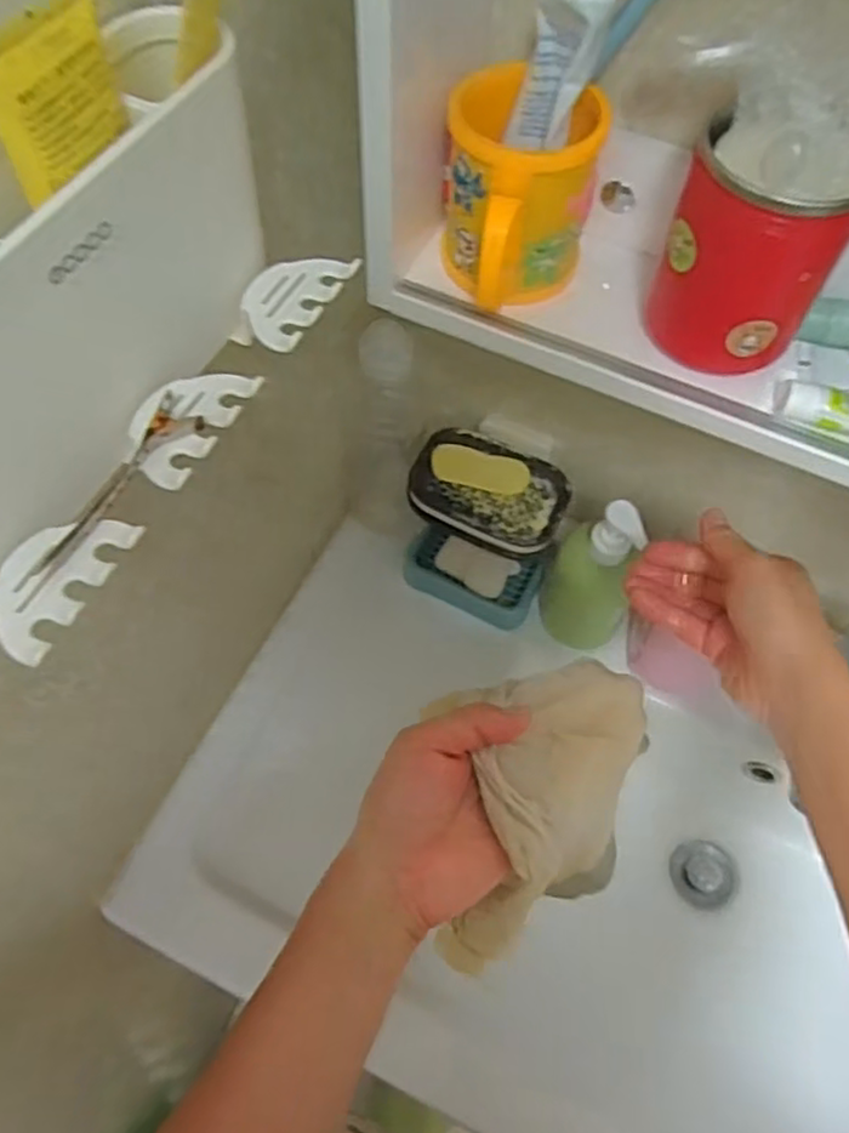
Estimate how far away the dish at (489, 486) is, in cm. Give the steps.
Edge pixels: (413, 463), (561, 522)
Actual span ≈ 13.5 cm
Span in pixels = √((561 - 413)² + (522 - 463)²) = 159 px
Focal length ≈ 820 px
Depth = focal length · actual span / span in pixels = 820 · 13.5 / 159 = 69.6 cm
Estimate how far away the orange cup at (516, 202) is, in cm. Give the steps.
Edge pixels: (523, 63), (467, 295)
Actual span ≈ 12.9 cm
Span in pixels = √((523 - 467)² + (295 - 63)²) = 239 px
Depth = focal length · actual span / span in pixels = 820 · 12.9 / 239 = 44.3 cm
